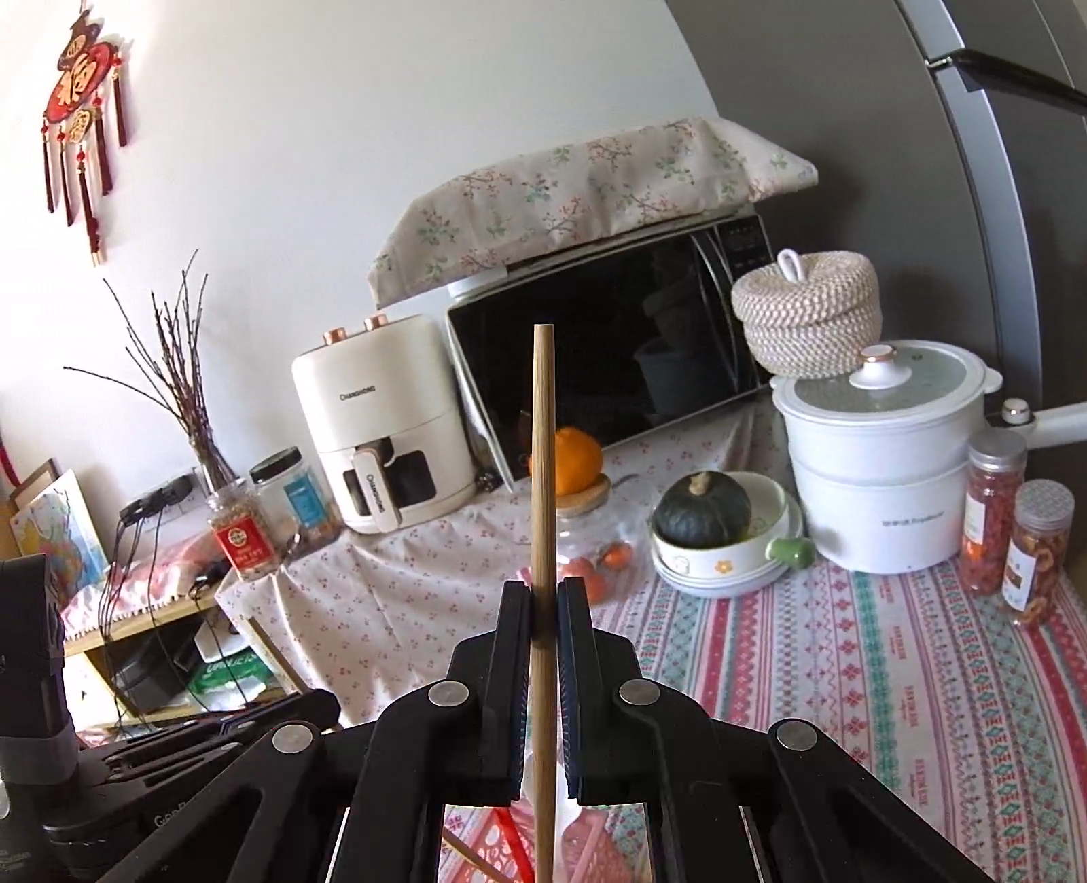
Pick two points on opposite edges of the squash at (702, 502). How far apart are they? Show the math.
Physical size ~ 7.9 cm
Edges: (702, 472), (702, 549)
Size in pixels = 549 - 472 = 77 px
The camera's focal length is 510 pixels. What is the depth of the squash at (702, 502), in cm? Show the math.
Distance = focal length * physical size / size in pixels = 510 * 7.9 / 77 = 52.3 cm
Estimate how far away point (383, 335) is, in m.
0.662
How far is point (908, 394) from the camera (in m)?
0.377
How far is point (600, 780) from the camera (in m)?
0.064
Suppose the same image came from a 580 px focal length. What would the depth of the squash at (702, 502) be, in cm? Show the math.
Distance = focal length * physical size / size in pixels = 580 * 7.9 / 77 = 59.5 cm
